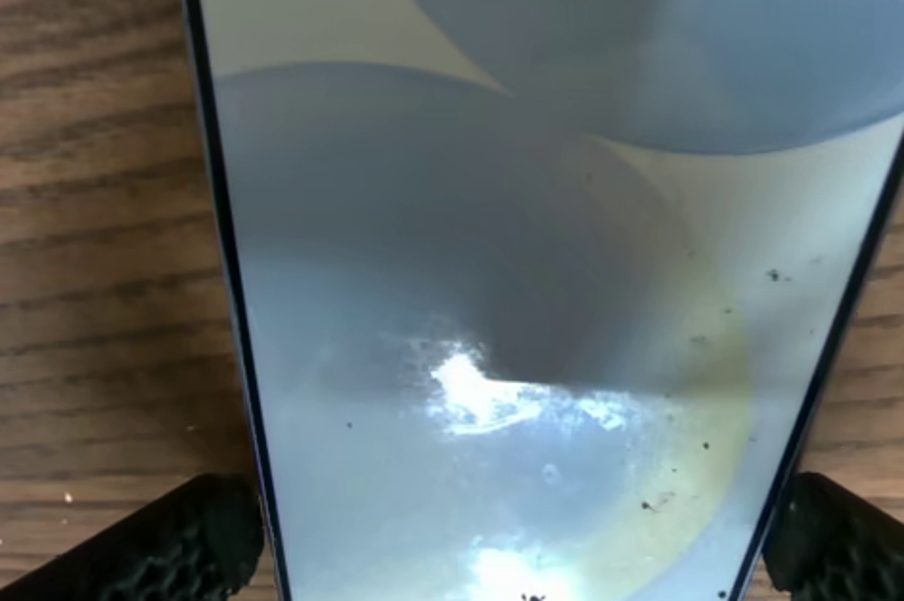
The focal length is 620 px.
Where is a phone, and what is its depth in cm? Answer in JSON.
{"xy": [562, 144], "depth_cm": 6.8}
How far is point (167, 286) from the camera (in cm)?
8.5
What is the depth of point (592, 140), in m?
0.068
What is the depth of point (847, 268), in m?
0.076
